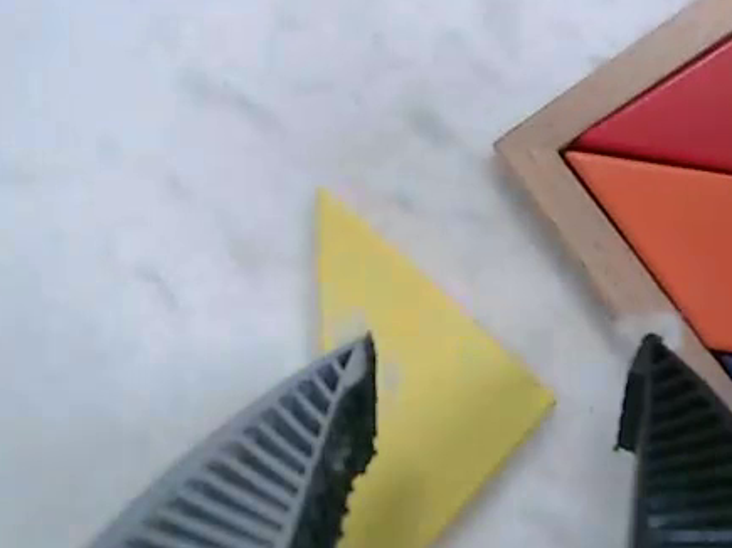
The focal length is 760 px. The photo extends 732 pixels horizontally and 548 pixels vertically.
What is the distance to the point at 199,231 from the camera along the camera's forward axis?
7.17 inches

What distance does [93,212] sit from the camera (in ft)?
0.62

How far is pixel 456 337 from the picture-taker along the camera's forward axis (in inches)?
6.45

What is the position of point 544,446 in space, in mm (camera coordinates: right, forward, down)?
(38, 160, 36)

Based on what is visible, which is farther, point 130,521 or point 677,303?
point 677,303

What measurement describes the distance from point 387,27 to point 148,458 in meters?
0.11

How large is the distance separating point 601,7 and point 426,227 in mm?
61

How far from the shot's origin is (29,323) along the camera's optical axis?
0.636ft

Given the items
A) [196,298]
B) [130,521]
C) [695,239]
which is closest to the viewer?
[130,521]

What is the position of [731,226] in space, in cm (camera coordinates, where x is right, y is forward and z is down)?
(7.1, 14.4, -0.9)

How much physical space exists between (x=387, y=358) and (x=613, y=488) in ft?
0.18

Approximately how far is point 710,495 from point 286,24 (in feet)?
0.45

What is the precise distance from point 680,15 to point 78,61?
0.466ft

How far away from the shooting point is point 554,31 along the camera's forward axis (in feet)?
0.53

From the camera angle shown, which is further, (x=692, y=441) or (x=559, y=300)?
(x=559, y=300)

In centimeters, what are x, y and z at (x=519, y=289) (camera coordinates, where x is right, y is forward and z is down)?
(3.3, 16.2, 0.3)

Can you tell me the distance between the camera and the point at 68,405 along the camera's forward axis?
0.19 m

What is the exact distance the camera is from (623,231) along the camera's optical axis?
5.88 inches

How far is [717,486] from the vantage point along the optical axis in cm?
9.0

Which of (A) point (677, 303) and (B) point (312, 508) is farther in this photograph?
(A) point (677, 303)

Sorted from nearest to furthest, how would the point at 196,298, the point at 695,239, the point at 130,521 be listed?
the point at 130,521, the point at 695,239, the point at 196,298

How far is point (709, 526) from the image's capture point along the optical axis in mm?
85
